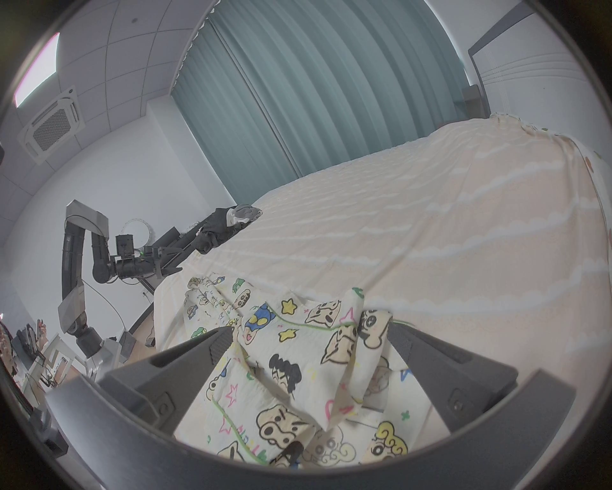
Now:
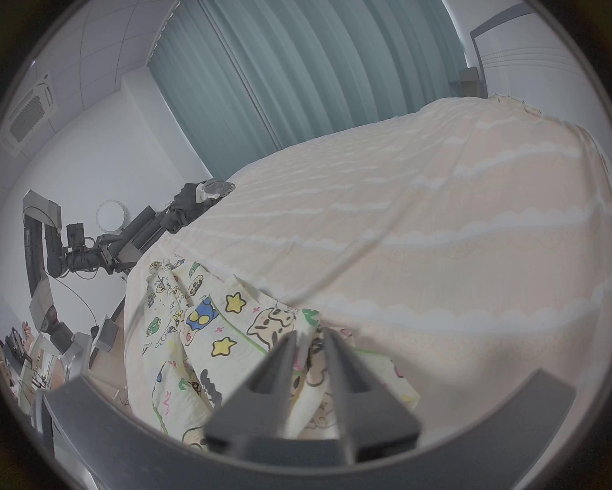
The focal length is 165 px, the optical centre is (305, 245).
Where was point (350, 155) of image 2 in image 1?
[370, 182]
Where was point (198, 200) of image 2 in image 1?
[228, 224]
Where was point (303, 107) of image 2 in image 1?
[320, 135]
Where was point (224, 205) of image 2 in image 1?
[256, 229]
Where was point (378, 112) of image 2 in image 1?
[390, 136]
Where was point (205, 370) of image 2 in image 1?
[275, 355]
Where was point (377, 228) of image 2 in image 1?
[402, 246]
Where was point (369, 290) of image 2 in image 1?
[400, 291]
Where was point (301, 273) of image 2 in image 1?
[345, 283]
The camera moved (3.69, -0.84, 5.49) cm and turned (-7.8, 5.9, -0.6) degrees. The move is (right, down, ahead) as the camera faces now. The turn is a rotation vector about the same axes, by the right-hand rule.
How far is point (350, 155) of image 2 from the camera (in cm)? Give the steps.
In image 1: (370, 182)
Lens distortion: too large to triangulate
Depth by eye ≈ 44.7 cm
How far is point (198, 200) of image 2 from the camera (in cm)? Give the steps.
In image 1: (228, 224)
Lens distortion: too large to triangulate
Depth by eye ≈ 75.6 cm
